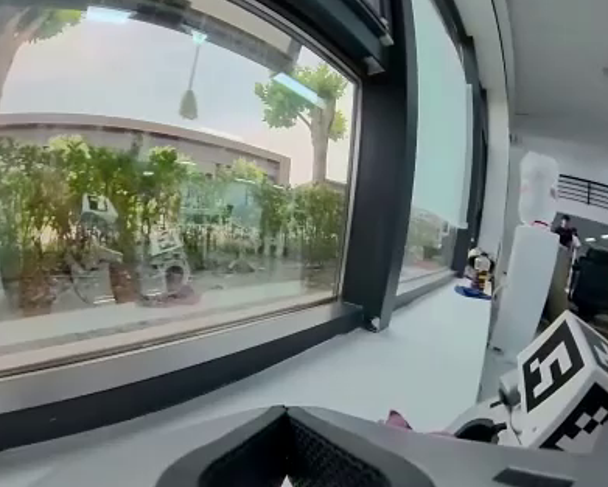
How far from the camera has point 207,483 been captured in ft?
0.13

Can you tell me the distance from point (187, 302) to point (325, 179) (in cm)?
38.8

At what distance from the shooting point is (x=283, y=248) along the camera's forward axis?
1.547 ft

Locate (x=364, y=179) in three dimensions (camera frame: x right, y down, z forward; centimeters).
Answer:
(14.3, -15.2, 56.1)

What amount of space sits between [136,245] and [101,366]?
16.5 cm

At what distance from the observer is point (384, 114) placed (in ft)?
1.73

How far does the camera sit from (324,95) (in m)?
0.51

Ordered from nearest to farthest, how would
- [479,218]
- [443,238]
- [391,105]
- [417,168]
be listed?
[391,105] → [417,168] → [443,238] → [479,218]

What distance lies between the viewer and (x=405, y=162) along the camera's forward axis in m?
0.50

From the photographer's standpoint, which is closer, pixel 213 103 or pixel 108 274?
pixel 108 274

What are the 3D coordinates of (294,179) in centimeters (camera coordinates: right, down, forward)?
(-1.8, -12.8, 47.5)

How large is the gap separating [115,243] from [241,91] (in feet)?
1.02

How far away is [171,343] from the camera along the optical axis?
0.930ft

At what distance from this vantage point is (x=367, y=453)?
2.07 inches

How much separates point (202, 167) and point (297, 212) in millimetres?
210

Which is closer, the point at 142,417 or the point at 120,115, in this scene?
the point at 142,417

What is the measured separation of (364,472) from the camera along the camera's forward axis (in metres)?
0.05

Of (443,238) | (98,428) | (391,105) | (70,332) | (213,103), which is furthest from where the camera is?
(443,238)

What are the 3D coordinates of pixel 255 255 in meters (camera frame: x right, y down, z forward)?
(-0.088, 0.021, 0.424)

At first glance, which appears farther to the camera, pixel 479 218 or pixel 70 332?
pixel 479 218

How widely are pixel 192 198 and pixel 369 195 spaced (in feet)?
1.27

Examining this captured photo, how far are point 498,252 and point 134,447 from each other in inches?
116.70

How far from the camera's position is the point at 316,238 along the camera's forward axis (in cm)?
53.7
